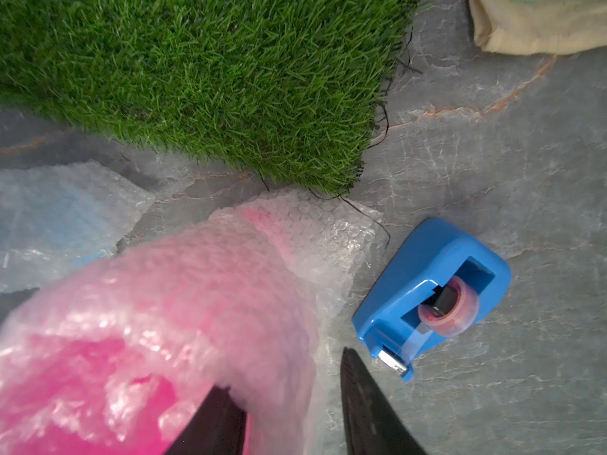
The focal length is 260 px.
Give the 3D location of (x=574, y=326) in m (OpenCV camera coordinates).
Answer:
(0.235, 0.080, 0.235)

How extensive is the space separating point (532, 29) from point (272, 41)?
7.16 inches

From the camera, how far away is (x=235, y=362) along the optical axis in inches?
2.96

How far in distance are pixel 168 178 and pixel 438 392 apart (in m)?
0.316

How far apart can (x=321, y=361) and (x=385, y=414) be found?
0.202 metres

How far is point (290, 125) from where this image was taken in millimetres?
177

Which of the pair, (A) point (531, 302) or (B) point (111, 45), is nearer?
(B) point (111, 45)

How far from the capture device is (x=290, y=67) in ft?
0.553

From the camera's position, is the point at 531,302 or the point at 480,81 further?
the point at 531,302

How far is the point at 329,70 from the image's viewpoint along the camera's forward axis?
0.167 m

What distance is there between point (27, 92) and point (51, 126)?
0.056 metres

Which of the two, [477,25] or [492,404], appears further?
[492,404]

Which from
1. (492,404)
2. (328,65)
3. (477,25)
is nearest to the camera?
(328,65)

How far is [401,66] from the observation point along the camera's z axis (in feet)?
0.664

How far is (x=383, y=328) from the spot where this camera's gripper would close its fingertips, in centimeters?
13.9

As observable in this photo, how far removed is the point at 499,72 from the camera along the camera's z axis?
20.1cm

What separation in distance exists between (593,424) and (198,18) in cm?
45.9

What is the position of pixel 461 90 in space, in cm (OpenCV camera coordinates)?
(12.4, -10.1, 20.5)

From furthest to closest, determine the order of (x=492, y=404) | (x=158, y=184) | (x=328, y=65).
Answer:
(x=492, y=404)
(x=158, y=184)
(x=328, y=65)

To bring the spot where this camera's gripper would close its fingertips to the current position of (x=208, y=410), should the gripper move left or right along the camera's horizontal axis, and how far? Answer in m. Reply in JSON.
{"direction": "left", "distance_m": 0.021}

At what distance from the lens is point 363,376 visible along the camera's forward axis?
0.262 ft

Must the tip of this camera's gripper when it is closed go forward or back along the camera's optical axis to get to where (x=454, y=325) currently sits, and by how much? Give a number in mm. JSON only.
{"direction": "forward", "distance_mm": 82}

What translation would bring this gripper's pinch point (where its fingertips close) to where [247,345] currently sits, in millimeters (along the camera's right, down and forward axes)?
(-14, -14, -17)

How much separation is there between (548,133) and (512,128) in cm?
2.7

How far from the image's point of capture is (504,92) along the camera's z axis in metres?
0.204

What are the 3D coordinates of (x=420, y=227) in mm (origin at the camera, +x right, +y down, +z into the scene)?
(98, 0, 222)

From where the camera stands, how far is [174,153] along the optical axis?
8.80 inches
